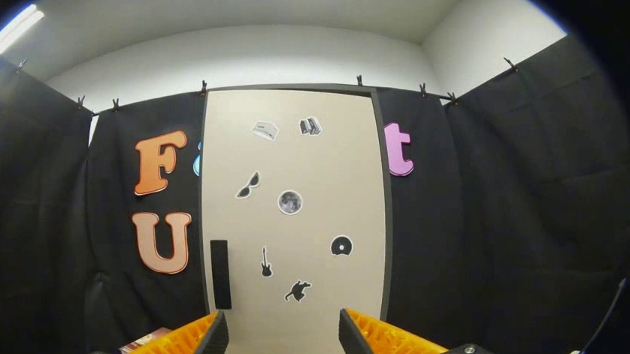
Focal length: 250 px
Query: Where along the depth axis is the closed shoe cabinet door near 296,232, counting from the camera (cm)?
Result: around 42.2 centimeters
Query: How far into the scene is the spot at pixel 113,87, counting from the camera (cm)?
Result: around 113.9 centimeters
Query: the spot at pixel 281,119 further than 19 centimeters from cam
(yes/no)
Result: yes
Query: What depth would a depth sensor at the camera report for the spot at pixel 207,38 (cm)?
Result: around 138.8 centimeters
